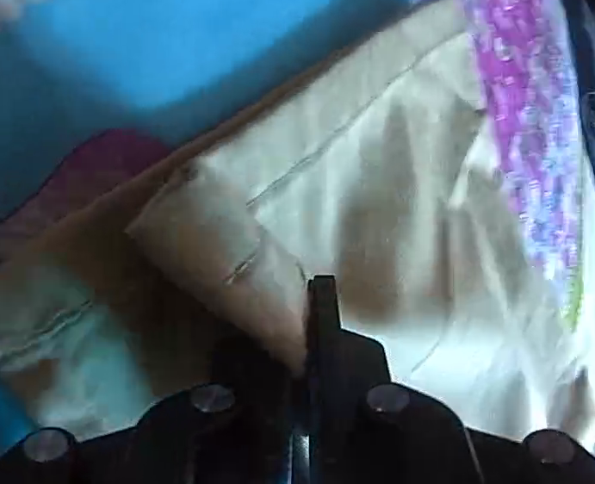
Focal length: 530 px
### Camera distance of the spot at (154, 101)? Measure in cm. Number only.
13.2

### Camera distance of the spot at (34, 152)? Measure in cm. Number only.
10.9

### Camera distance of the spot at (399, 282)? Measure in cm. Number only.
18.8

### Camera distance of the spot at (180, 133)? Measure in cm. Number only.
13.8

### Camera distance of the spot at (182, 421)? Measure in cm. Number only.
7.9

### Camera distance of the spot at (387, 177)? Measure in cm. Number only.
19.3

